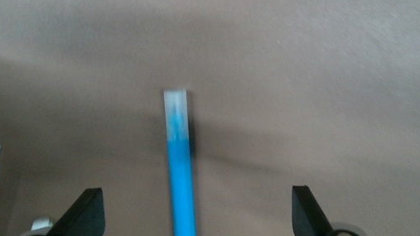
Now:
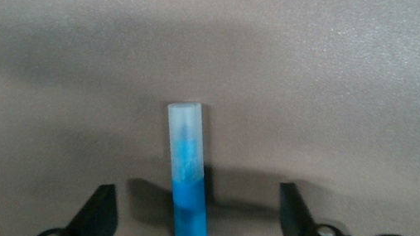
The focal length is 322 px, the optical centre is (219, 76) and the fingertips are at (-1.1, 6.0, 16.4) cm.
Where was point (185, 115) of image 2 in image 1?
[176, 98]
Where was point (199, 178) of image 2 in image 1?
[186, 142]
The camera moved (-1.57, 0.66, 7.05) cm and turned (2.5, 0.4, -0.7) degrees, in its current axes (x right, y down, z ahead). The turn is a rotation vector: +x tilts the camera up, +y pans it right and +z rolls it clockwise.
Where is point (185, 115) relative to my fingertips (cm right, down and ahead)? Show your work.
Same point in image 1: (176, 98)
Lens distortion: small
Without the rotation = (176, 98) rotated by (-2.5, -0.4, 0.7) degrees = (173, 112)
Parallax in x = 173 - 185 = -12 px
Pixels from centre = 173 - 219 = -46 px
Depth = (focal length * move right - pixels from centre * move ahead) / parallax = (322 * (-1.57) - (-46) * 7.05) / (-12) = (-505.54 - (-324.3)) / (-12) = -181.24 / (-12) = 15.1 cm
Right of the camera = (x - centre x) * depth / focal length = (185 - 219) * 15.1 / 322 = -1.6 cm
Down from the camera = (y - centre y) * depth / focal length = (115 - 76) * 15.1 / 322 = 1.8 cm
Offset = (right, down, depth) - fingertips = (-1.6, 1.8, 15.1) - (-1.1, 6.0, 16.4) = (-0.5, -4.2, -1.3) cm
Between the fingers? no
